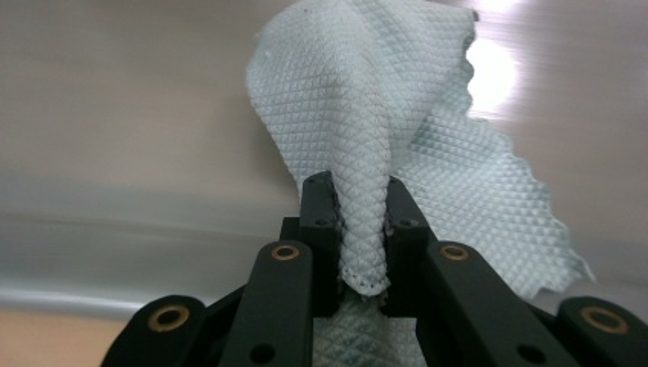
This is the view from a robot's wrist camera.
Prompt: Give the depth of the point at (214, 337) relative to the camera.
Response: 0.061 metres

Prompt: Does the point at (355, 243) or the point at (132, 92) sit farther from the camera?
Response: The point at (132, 92)

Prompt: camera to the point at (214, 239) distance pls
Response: 0.174 metres

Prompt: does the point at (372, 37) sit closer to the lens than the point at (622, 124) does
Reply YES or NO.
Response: YES

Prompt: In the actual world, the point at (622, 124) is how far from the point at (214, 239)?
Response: 0.251 metres

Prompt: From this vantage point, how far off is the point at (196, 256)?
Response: 0.170 metres

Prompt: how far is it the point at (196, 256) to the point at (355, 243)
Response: 0.118 metres

